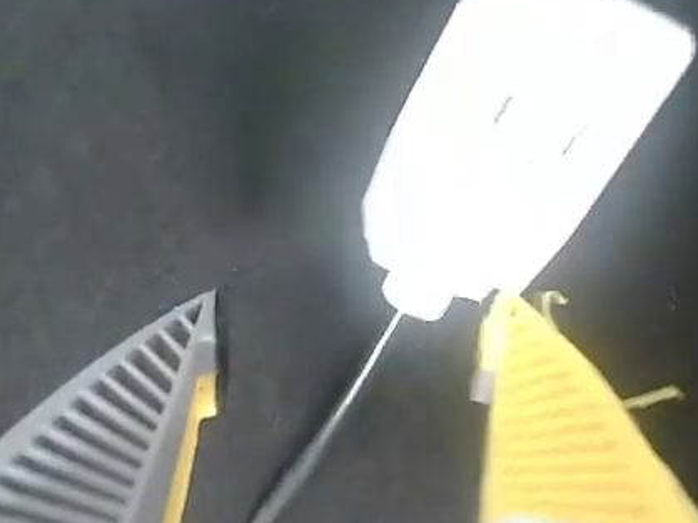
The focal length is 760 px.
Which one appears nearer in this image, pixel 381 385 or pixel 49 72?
pixel 49 72

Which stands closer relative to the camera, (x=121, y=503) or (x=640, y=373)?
(x=121, y=503)

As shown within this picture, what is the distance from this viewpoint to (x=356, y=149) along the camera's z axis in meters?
0.132

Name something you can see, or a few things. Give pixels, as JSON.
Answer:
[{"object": "outlet socket", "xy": [520, 132]}]

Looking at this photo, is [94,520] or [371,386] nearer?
[94,520]

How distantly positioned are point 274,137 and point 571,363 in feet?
0.196

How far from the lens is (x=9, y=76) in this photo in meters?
0.122

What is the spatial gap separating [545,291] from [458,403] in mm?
29

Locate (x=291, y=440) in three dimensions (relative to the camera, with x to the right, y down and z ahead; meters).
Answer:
(-0.012, 0.036, 0.158)

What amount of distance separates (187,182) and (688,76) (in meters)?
0.087

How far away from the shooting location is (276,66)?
124mm

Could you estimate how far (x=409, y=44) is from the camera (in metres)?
0.124

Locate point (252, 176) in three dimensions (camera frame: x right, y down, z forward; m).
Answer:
(-0.017, -0.015, 0.133)

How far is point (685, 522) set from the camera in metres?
0.083

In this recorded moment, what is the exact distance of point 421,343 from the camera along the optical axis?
15.1cm

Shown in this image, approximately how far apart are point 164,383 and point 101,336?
45 mm

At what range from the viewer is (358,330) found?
14.8 cm

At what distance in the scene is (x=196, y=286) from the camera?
141 mm
